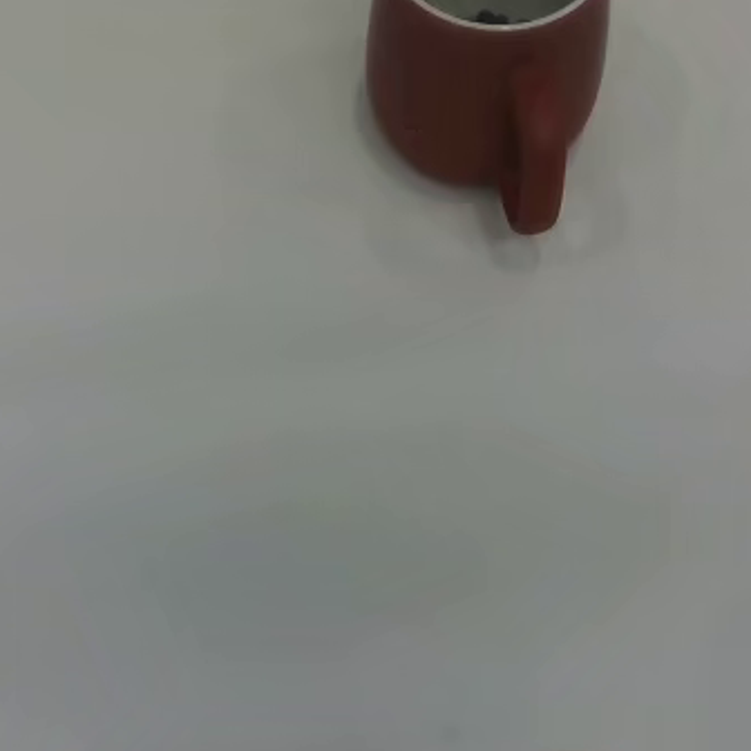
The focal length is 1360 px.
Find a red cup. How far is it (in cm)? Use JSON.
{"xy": [481, 101], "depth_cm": 51.8}
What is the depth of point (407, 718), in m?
0.478
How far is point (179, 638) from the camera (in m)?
0.488
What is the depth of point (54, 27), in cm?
59.4
